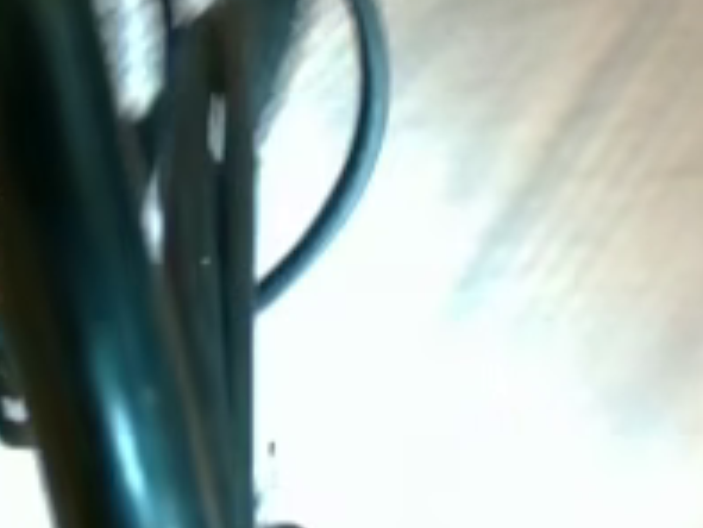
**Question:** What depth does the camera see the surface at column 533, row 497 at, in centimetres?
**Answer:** 31.6

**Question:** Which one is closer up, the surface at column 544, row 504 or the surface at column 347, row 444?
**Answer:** surface at column 347, row 444

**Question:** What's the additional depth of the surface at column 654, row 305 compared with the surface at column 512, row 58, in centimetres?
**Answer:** 6.5

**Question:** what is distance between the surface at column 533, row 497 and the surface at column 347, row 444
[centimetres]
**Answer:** 7.3

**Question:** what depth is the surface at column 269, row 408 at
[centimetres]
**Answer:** 24.8

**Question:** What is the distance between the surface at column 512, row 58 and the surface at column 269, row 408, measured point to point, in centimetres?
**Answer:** 9.1

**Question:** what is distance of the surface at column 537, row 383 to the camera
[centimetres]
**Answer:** 29.9

